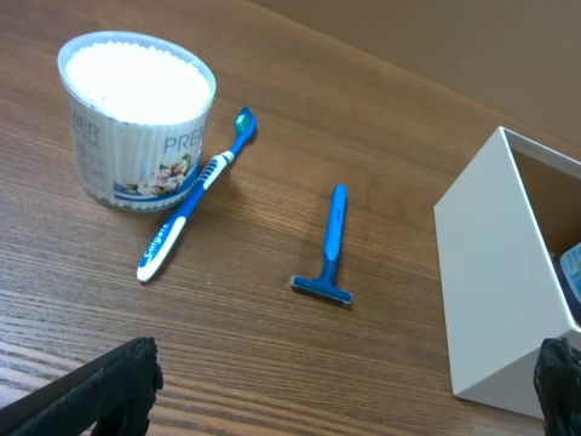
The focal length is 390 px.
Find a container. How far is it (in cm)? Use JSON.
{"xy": [137, 158], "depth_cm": 22.2}
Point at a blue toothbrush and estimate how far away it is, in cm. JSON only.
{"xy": [164, 240], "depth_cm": 24.1}
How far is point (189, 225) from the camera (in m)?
0.265
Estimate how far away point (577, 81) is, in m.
0.588
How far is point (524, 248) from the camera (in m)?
0.240
